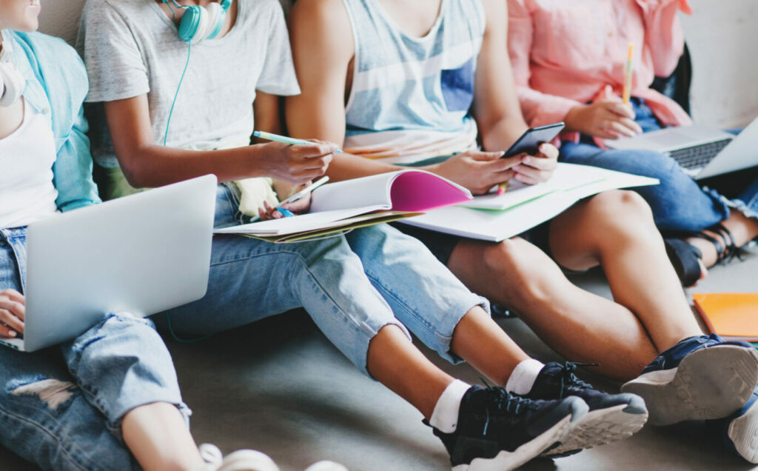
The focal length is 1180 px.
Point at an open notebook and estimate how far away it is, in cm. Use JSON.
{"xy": [359, 206], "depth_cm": 211.7}
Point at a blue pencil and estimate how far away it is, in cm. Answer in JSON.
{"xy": [284, 138], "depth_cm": 206.7}
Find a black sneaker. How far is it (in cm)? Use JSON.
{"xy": [506, 429], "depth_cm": 189.3}
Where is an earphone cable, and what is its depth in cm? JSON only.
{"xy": [177, 95], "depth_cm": 234.9}
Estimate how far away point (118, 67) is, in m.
2.224
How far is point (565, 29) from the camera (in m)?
2.960
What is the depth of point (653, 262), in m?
2.296
